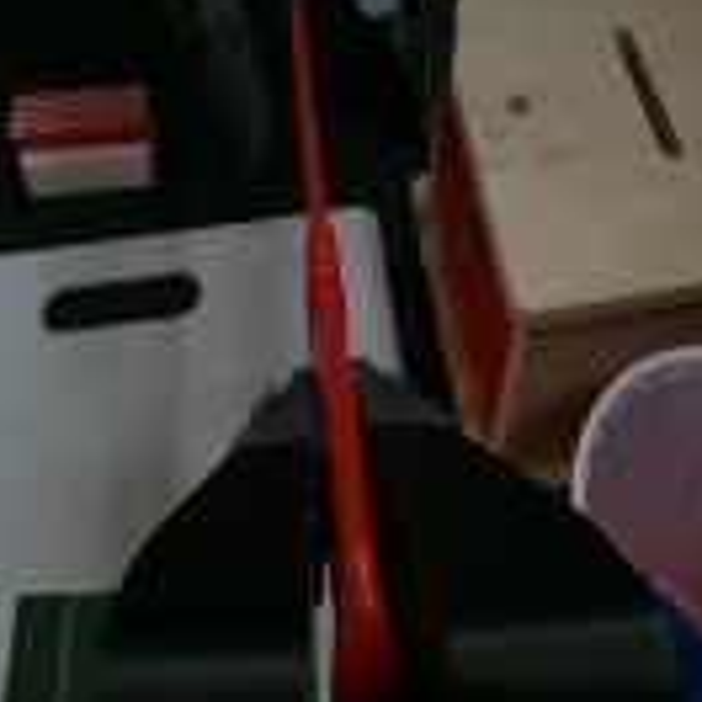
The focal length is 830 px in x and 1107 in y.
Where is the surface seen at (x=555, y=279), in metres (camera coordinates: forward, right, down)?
(0.289, 0.070, -0.019)

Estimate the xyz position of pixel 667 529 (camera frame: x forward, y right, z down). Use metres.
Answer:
(0.325, 0.120, 0.051)

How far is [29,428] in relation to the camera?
38.3cm

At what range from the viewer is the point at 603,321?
296 millimetres

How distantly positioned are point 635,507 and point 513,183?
0.101m

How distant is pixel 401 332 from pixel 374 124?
0.370ft

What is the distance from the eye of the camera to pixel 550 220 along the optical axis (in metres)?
0.300

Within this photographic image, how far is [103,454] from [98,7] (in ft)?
0.826

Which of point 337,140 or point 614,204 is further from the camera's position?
point 337,140

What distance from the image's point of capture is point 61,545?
357mm

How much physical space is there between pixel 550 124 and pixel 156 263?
209 mm

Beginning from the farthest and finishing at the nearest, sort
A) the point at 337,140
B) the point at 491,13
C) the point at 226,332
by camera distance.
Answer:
the point at 337,140 > the point at 226,332 > the point at 491,13

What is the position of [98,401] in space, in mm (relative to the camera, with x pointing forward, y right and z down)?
(390, -120, 18)

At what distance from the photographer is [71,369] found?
39.7cm

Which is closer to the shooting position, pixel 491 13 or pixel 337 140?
pixel 491 13

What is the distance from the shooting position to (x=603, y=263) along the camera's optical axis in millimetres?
293

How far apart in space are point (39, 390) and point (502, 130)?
233 mm

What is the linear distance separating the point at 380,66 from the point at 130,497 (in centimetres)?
25.2

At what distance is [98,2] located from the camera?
524 millimetres

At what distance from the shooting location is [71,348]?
1.322 ft

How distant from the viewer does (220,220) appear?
0.444m

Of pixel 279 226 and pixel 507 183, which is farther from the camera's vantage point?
pixel 279 226

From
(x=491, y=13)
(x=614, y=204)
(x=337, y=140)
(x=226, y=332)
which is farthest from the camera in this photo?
(x=337, y=140)
